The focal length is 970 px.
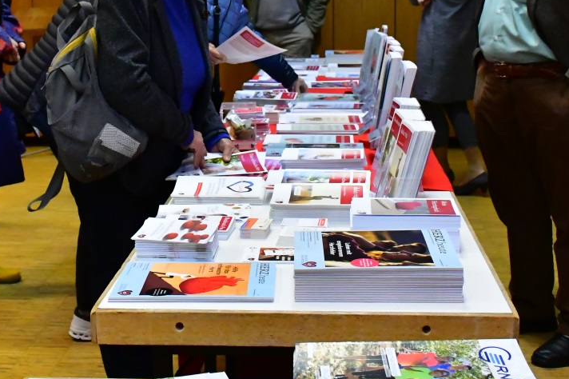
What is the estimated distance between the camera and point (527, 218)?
3.40 m

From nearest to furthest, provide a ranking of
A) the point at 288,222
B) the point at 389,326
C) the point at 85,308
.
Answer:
the point at 389,326 → the point at 288,222 → the point at 85,308

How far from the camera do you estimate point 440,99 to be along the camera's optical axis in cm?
559

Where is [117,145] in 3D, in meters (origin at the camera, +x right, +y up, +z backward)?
(-0.40, 0.11, -2.33)

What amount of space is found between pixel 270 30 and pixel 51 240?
2414 millimetres

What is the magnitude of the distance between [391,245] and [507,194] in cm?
172

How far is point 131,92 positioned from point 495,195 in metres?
1.65

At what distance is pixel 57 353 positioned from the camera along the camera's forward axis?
11.0 ft

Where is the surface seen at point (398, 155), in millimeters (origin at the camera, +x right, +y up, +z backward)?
(254, 76, -2177)

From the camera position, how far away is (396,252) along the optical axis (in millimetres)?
1758

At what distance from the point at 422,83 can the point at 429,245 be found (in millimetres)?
3969

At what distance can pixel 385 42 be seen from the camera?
3212mm

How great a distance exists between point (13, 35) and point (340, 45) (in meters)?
4.00

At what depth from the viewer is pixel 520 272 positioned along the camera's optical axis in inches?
137

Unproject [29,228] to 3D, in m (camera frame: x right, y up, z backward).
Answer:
(-1.31, -0.20, -4.98)

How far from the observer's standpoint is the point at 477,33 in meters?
3.38

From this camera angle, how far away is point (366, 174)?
2468 mm

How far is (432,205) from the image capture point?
2.06 metres

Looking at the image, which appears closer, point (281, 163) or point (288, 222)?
point (288, 222)

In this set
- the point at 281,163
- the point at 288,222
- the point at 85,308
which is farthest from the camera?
the point at 85,308

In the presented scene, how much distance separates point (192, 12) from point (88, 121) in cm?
44

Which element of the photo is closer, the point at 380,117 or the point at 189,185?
the point at 189,185

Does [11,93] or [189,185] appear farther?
[11,93]
